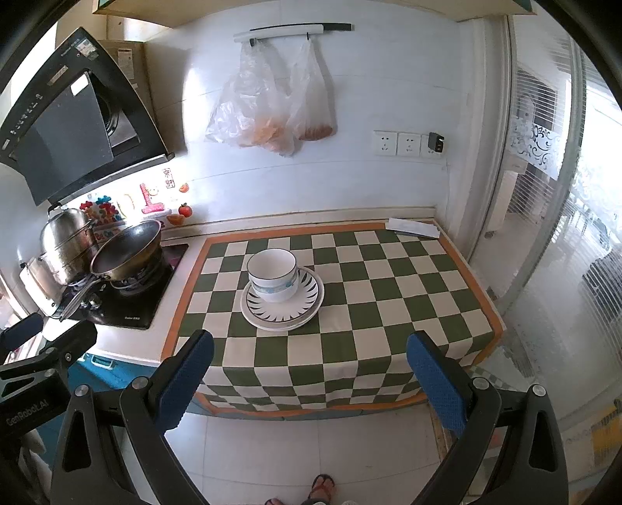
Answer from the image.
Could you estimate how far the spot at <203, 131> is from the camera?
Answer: 63.6 centimetres
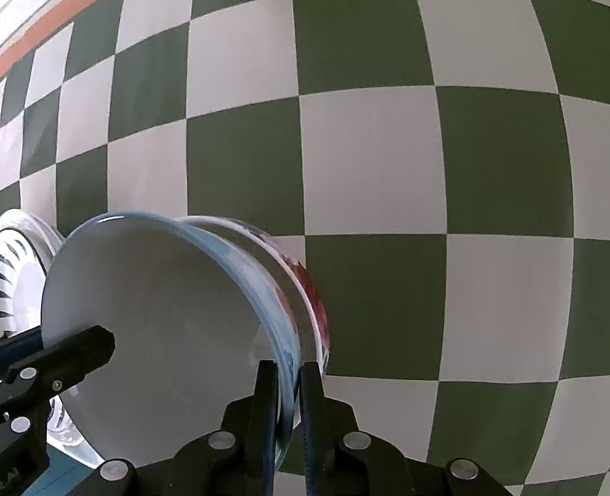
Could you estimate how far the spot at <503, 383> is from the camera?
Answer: 15.3 centimetres
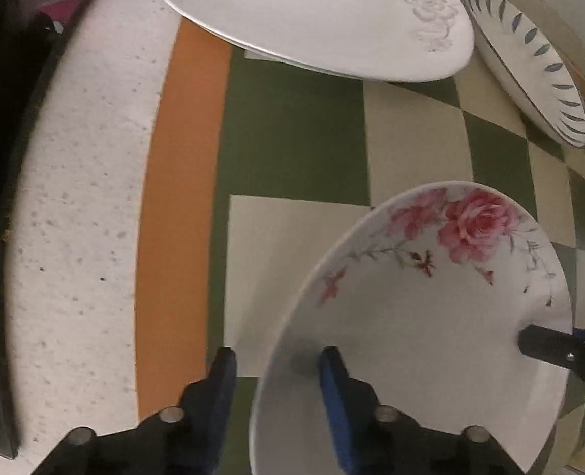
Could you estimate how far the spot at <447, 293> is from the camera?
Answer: 14.6 centimetres
